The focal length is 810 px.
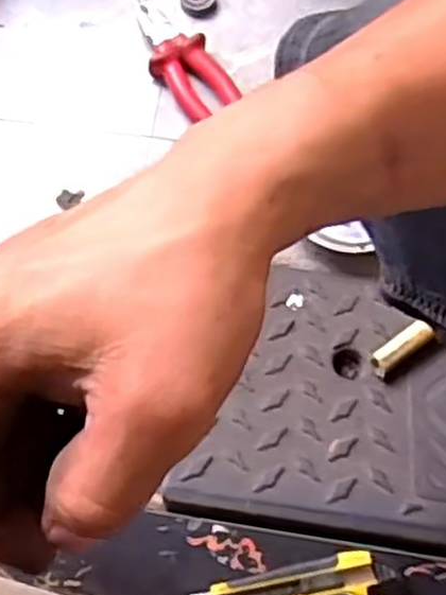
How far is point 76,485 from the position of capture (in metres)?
0.21

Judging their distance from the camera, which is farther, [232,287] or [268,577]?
[268,577]

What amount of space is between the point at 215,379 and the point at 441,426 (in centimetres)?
54.2

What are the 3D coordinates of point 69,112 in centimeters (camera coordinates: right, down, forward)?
(-16.7, -20.0, 87.5)

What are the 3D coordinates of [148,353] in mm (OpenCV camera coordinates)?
(-19, 14, 206)

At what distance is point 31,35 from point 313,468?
22.38 inches

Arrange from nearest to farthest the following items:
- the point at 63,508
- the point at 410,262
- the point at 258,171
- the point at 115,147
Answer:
the point at 63,508, the point at 258,171, the point at 410,262, the point at 115,147

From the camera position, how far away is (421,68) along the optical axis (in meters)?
0.26

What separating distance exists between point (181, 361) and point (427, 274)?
0.23 m

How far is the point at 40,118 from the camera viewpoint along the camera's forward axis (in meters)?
0.87

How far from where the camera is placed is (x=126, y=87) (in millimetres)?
878

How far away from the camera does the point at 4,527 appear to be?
9.71 inches

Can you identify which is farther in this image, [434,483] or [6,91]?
[6,91]

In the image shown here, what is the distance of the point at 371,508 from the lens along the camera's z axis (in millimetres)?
655

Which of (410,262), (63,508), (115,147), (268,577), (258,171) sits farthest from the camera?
(115,147)

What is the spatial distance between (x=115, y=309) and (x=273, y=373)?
1.699 feet

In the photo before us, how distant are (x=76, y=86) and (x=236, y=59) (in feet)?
0.58

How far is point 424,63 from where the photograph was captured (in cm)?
25.9

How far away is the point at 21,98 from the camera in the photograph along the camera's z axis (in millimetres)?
876

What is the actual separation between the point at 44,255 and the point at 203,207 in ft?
0.15

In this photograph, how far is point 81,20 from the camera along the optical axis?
3.009 feet

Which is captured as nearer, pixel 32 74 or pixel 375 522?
pixel 375 522

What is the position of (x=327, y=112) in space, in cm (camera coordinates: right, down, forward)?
(3.1, -5.4, 24.4)
